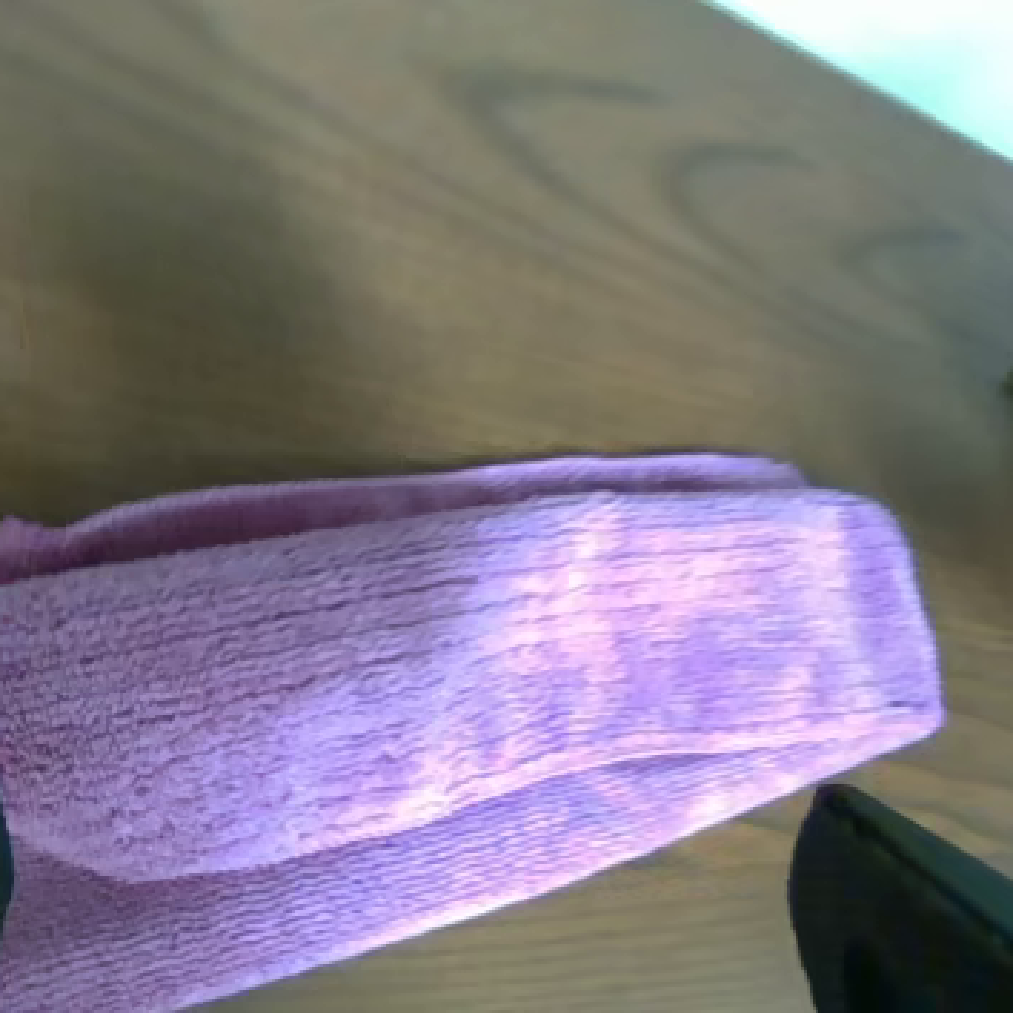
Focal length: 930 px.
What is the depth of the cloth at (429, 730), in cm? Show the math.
Actual span ≈ 11.7 cm
Opposite edges: (389, 478), (459, 919)
Apparent span = √((459 − 389)² + (919 − 478)²) = 447 px
Distance from the camera = focal length × actual span / apparent span = 930 × 11.7 / 447 = 24.3 cm
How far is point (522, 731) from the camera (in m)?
0.248
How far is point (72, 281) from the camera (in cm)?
23.9
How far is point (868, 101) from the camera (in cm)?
45.2
